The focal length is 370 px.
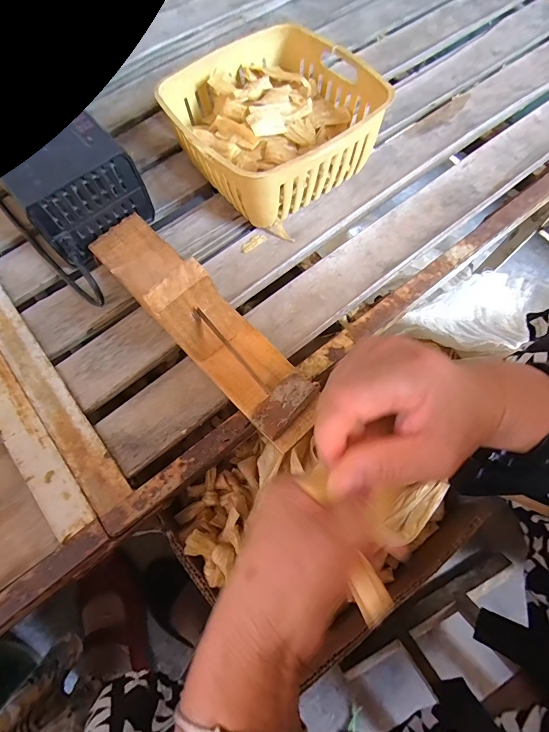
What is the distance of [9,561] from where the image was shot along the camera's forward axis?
0.988 ft

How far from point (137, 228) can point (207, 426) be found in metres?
0.235

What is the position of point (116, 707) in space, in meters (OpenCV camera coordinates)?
(-0.123, 0.266, 0.290)

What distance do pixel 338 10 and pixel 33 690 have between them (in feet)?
2.897

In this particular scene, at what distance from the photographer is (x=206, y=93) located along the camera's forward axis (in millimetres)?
406

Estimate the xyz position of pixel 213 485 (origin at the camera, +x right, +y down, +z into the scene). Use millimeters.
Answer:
(-67, 130, 404)

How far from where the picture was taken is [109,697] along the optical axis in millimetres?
302

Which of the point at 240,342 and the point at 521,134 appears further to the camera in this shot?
the point at 521,134

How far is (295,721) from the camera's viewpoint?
186 millimetres

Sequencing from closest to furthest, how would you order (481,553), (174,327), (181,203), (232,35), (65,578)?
(174,327) → (65,578) → (181,203) → (232,35) → (481,553)

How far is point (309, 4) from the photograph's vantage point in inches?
21.07

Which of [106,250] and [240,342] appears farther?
[106,250]

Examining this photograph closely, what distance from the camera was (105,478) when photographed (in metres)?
0.317

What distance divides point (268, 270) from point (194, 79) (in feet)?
0.712

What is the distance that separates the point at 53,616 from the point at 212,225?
24.17 inches

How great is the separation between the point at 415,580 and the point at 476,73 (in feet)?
1.965

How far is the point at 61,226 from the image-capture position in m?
0.342

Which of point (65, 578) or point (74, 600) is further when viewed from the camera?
point (74, 600)

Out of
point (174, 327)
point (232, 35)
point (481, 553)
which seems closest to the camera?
point (174, 327)

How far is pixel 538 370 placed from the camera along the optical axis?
0.749 ft

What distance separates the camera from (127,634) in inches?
20.67

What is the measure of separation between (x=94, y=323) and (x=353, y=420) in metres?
0.300

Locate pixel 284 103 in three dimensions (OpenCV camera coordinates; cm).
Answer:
(1.0, -26.6, 37.7)
